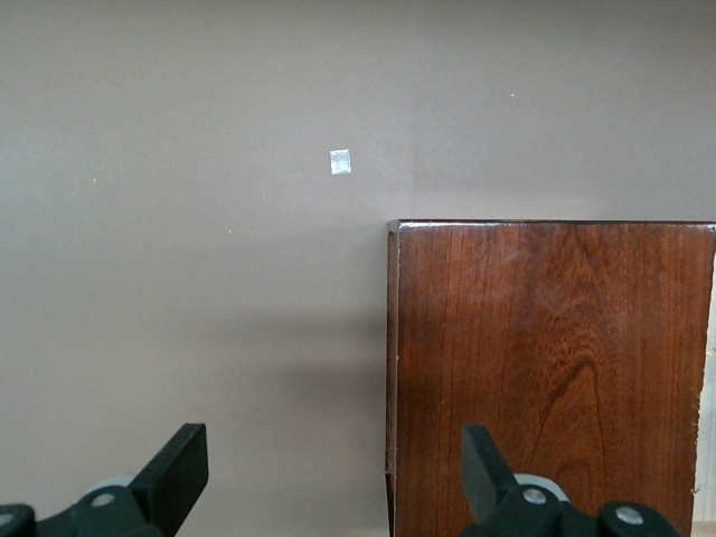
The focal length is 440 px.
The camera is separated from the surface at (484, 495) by 12.0 cm.
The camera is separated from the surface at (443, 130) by 54.1 cm.
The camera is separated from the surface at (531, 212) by 55.1 cm.
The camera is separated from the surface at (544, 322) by 35.2 cm.
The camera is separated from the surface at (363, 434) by 58.1 cm.
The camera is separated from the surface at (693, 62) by 53.2 cm.
